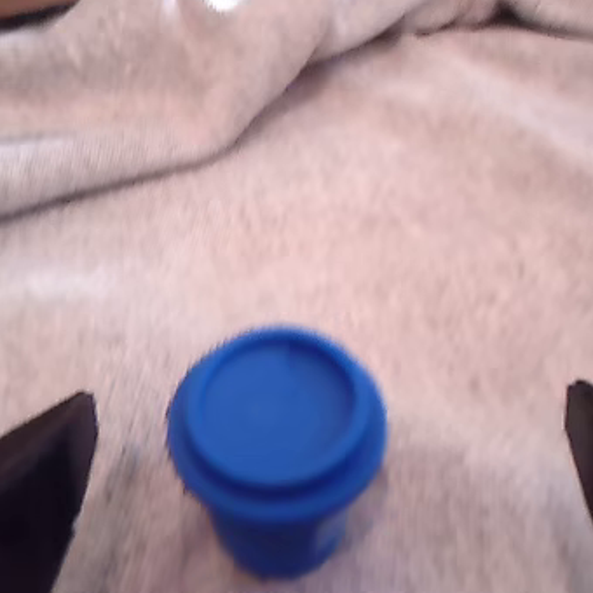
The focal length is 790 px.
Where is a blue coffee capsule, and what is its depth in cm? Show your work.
Location: (276, 443)
Opposite edges: (199, 501), (377, 385)
Span in pixels = √((377 - 199)² + (501 - 385)²) = 212 px
Physical span ≈ 3.4 cm
Depth = focal length × physical span / span in pixels = 790 × 3.4 / 212 = 12.7 cm
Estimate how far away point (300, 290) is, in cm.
21.1
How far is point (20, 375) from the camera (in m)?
0.19
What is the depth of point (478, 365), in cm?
18.9
